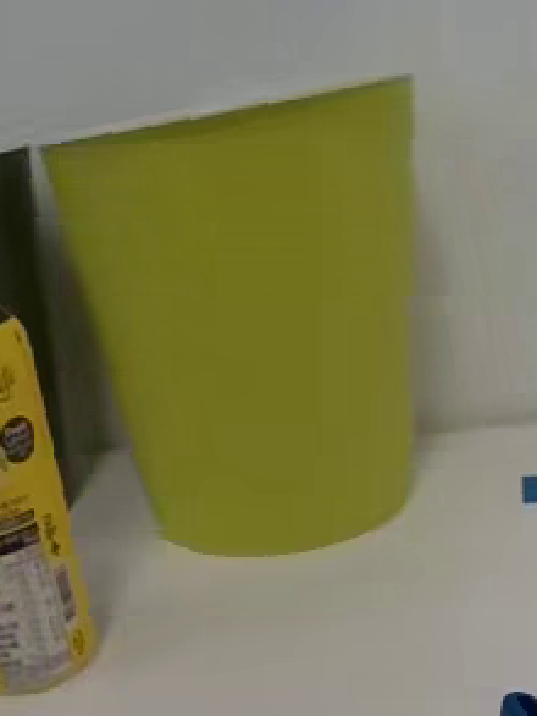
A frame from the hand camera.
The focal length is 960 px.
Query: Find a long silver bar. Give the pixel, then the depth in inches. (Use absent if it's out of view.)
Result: absent
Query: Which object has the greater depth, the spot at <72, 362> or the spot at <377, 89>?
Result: the spot at <72, 362>
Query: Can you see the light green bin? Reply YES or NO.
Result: YES
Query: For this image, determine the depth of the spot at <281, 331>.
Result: 18.6 in
